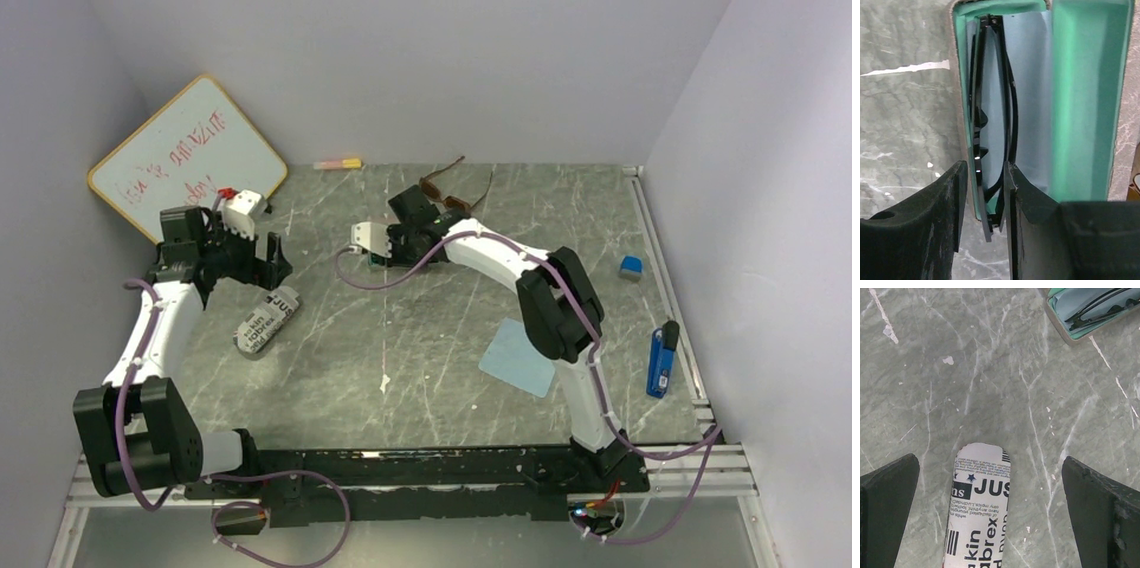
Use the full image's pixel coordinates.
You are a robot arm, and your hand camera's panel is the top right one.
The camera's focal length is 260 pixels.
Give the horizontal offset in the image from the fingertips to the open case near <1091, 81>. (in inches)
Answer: 2.5 to the right
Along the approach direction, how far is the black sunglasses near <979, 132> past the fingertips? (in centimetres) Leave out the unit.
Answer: 2.4
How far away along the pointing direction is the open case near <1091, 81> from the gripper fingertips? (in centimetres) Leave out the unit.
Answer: 4.6
